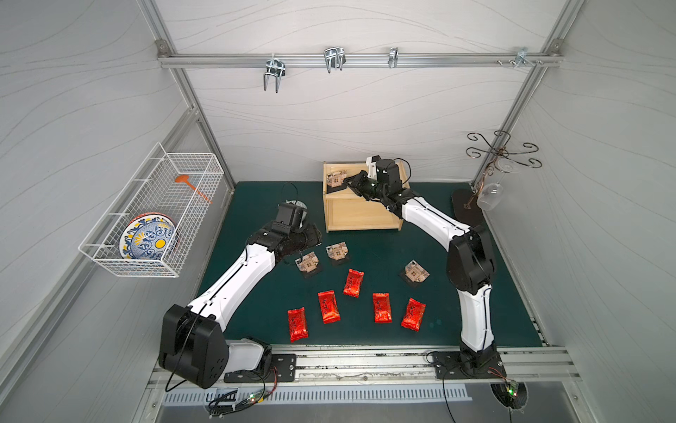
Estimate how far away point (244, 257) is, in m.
0.528
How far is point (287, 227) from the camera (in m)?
0.632
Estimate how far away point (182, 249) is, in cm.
61.6
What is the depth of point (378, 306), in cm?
84.7
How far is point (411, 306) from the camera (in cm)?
84.3
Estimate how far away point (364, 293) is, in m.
0.890
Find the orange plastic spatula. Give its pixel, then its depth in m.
(181, 178), 0.799 m
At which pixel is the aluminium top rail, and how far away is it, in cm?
(180, 62), 80.5 cm
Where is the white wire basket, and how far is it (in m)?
(177, 191), 0.774 m
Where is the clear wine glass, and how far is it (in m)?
(489, 191), 0.918 m
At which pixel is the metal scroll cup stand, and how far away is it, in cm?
(473, 152), 87.7 cm
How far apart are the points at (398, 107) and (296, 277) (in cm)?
74.2
